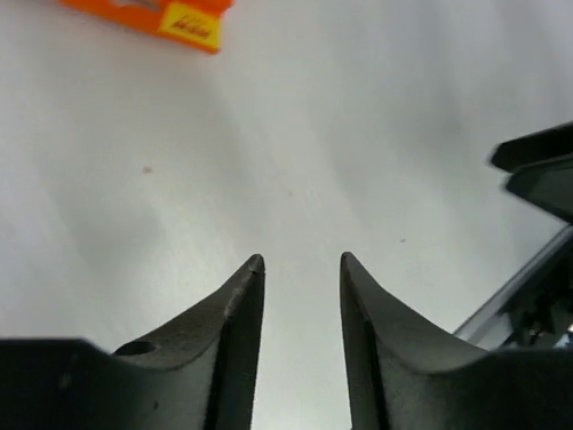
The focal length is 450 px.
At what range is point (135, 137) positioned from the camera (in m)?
0.218

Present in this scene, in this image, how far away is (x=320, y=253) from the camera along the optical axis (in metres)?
0.277

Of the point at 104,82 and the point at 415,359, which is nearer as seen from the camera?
the point at 415,359

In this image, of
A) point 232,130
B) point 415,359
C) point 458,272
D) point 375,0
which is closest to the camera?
point 415,359

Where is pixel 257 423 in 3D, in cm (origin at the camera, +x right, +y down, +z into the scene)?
(-1.6, 12.0, 25.9)

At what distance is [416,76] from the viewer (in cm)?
31.3

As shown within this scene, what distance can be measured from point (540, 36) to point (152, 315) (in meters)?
0.400

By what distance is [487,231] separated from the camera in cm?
36.3

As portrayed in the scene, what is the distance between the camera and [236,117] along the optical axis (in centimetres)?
24.4

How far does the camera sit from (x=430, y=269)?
32.9 cm

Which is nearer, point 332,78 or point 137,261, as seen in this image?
point 137,261

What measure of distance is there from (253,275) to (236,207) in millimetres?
129

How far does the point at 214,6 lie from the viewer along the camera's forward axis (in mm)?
216

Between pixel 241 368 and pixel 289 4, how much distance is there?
227 mm

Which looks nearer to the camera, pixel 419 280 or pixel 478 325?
pixel 419 280

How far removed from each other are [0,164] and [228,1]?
12.6 cm

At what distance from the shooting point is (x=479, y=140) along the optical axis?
0.353 meters

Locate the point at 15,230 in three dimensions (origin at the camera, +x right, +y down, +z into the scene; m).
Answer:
(-0.116, 0.007, 0.194)

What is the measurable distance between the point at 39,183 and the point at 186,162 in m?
0.067

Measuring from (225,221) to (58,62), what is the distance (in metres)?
0.108

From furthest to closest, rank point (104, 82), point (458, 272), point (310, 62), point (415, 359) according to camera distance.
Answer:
point (458, 272), point (310, 62), point (104, 82), point (415, 359)

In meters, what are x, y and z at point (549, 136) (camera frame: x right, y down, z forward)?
(0.136, -0.041, 0.225)

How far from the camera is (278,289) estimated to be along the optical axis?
10.33 inches
